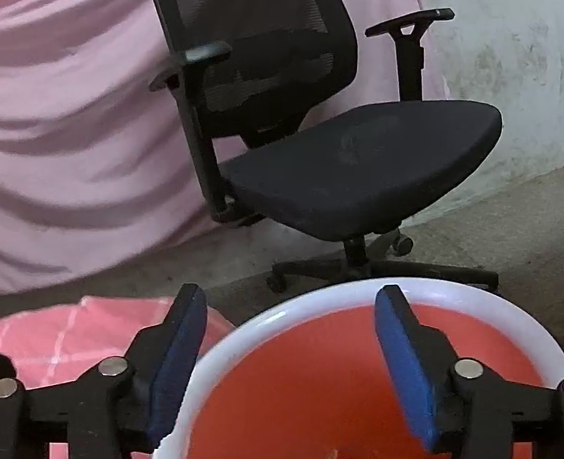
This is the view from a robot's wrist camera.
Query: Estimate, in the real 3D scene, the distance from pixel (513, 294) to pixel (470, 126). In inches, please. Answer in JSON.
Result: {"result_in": 21.3}
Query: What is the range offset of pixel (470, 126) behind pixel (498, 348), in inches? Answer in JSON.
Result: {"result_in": 12.8}
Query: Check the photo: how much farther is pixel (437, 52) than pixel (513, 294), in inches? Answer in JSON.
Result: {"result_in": 7.3}
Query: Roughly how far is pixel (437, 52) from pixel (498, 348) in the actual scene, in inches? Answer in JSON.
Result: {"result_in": 42.8}
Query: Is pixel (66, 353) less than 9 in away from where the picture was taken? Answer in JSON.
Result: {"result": false}
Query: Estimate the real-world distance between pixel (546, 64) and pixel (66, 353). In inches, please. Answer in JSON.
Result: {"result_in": 63.8}
